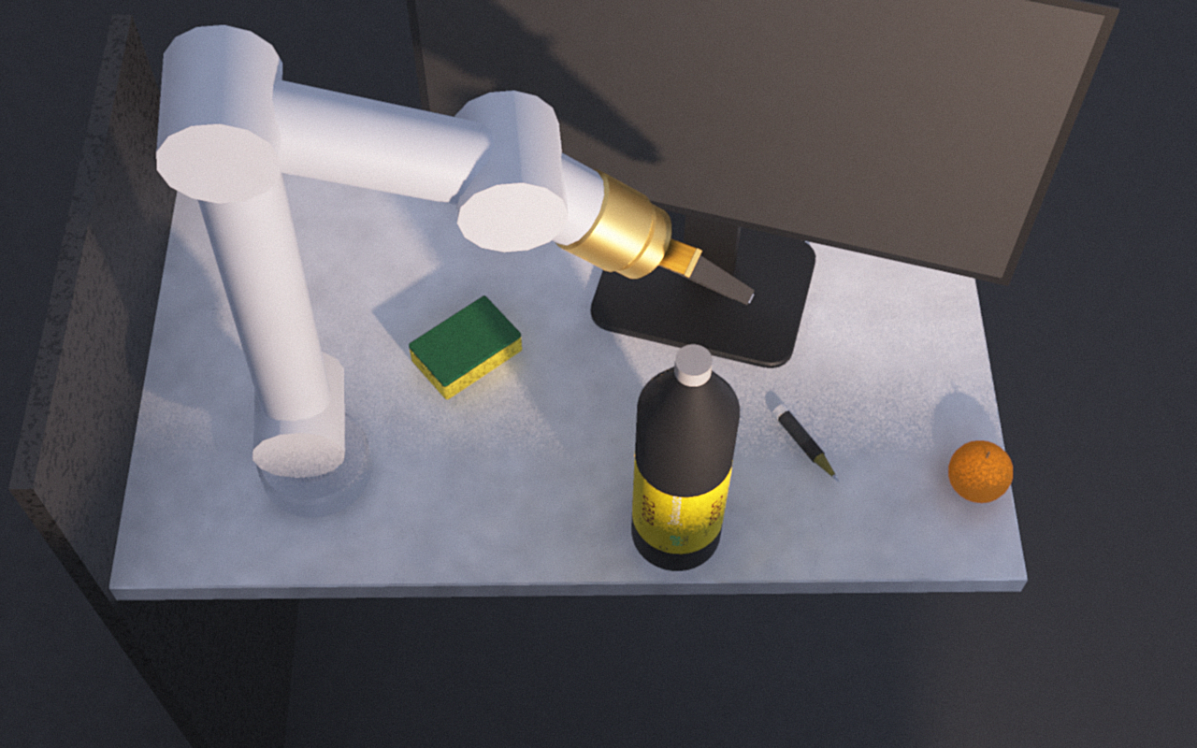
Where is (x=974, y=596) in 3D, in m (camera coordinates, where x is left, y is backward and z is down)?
(-0.598, -2.404, 0.353)

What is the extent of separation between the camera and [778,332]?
62.66 inches

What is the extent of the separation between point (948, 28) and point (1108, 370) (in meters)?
1.543

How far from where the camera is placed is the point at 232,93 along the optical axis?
102.9 cm

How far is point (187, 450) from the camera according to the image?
1527 mm

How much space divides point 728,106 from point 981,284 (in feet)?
4.792

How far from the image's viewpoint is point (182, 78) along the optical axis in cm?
103.8

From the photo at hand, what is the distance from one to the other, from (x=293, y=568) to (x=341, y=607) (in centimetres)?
95.7

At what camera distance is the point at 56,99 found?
2.951m

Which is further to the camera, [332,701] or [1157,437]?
[1157,437]

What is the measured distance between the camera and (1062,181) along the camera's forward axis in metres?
2.849

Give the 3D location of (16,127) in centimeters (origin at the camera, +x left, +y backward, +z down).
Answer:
(112.1, -291.3, -47.5)

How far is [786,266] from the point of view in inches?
64.42

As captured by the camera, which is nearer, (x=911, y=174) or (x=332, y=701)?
(x=911, y=174)

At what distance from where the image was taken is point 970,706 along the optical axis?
2308 mm

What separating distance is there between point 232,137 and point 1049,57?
0.656m

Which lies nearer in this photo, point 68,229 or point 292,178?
point 68,229
